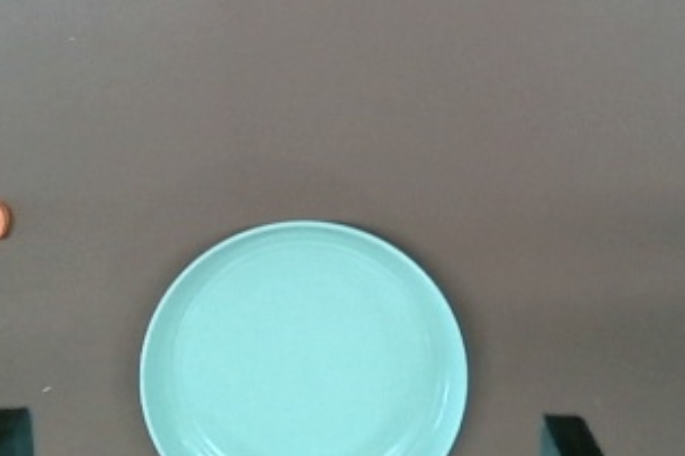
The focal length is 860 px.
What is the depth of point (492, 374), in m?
0.543
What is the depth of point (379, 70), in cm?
52.6
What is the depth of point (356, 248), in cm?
52.0
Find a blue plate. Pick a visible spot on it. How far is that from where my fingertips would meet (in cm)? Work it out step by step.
Where the fingertips would meet: at (293, 434), depth ≈ 16.4 cm
Blue plate: at (303, 352), depth ≈ 53.5 cm
Forward = object depth − fingertip depth = 53.5 − 16.4 = 37.1 cm
Right of the fingertips ≈ -1.8 cm
Down from the fingertips ≈ 8.4 cm
Straight-line distance = √(forward² + right² + down²) = √(37.1² + (-1.8)² + 8.4²) = 38.1 cm
